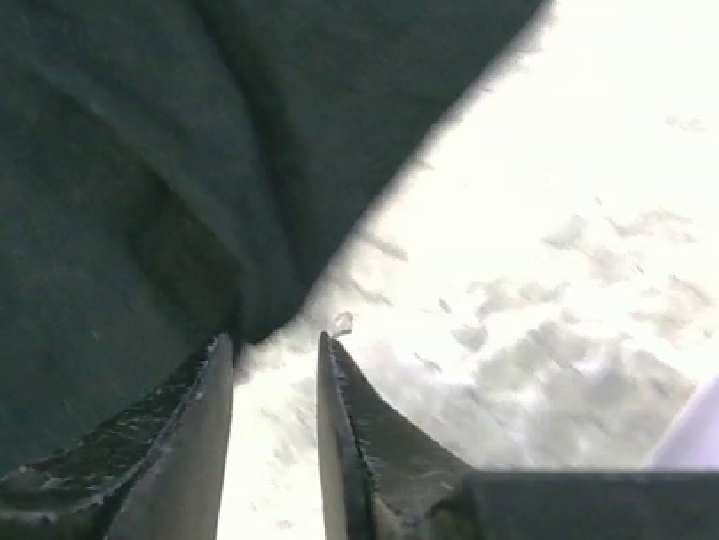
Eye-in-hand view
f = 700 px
<question>For this image, determine the depth of point (556, 420). Round it. Answer in a sentence.</question>
<answer>Point (556, 420) sits 20 centimeters from the camera.</answer>
<question>whether point (492, 354) is farther from the viewer than point (47, 52)</question>
<answer>yes</answer>
<question>I'd like the distance from the camera to point (93, 409). Round it. Answer in a sentence.</question>
<answer>The distance from the camera to point (93, 409) is 17 centimeters.</answer>
<question>Range to point (476, 212)? Round it. Answer in a sentence.</question>
<answer>The z-distance from the camera to point (476, 212) is 18 centimeters.</answer>
<question>Compare point (352, 146) with point (586, 354): which one is closer to the camera? Answer in a sentence.</question>
<answer>Checking point (352, 146) against point (586, 354), the one with less depth is point (352, 146).</answer>
<question>How far apart, point to point, are point (586, 354) and point (352, 146)? Round it. Answer in a sentence.</question>
<answer>The straight-line distance between point (586, 354) and point (352, 146) is 9 centimeters.</answer>
